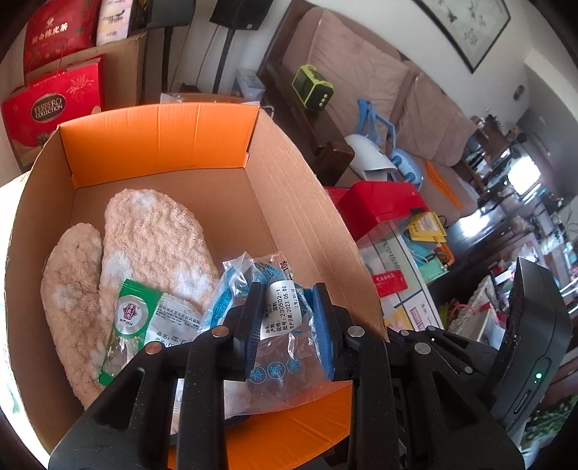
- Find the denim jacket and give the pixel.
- I can't find the denim jacket in this picture.
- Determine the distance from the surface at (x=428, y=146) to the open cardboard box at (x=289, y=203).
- 142.3 cm
